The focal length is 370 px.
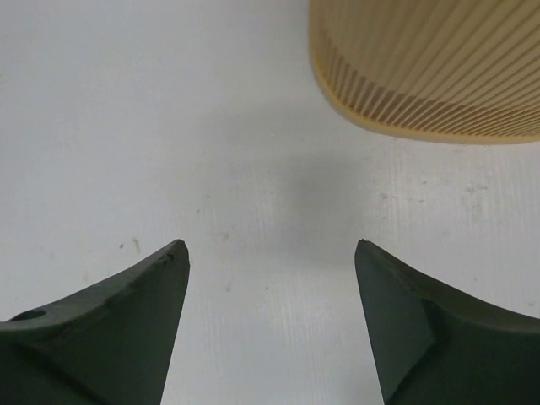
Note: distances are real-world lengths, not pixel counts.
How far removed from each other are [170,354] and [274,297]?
22.1 centimetres

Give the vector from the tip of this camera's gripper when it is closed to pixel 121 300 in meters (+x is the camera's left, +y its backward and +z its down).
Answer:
(0.035, 0.064, 0.005)

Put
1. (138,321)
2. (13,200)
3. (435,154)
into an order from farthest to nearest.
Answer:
1. (13,200)
2. (435,154)
3. (138,321)

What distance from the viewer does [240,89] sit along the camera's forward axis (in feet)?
1.067

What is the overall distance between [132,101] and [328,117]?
0.182m

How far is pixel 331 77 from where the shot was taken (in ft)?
0.970

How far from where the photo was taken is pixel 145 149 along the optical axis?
0.343 metres

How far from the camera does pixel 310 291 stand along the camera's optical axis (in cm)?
33.0

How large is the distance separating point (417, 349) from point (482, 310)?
1.8cm

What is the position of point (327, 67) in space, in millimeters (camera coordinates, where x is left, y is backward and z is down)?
(-47, -298, -111)

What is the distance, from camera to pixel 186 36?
329 mm

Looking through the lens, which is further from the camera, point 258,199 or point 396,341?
point 258,199

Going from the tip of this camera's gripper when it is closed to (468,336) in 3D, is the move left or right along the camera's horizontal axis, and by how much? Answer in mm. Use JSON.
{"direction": "right", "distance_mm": 34}

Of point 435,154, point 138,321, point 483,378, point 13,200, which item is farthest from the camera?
point 13,200

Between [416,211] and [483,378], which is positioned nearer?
[483,378]

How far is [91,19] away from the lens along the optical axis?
0.341 meters

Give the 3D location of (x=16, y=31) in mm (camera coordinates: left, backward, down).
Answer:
(247, -354, -166)

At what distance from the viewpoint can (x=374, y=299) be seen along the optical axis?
4.79 inches

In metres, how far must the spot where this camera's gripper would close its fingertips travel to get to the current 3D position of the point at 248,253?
0.190

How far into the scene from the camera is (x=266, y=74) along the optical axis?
32.1cm

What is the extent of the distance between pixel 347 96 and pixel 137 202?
0.702ft

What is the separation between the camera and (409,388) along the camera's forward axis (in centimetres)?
9.0

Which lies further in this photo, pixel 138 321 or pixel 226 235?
pixel 226 235

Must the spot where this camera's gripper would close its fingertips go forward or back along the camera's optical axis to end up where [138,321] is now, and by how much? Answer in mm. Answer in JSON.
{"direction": "back", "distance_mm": 54}

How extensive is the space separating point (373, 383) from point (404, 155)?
20.9cm

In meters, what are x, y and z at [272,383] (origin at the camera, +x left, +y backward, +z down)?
(-0.002, -0.345, 0.173)

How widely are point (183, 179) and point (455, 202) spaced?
0.241 metres
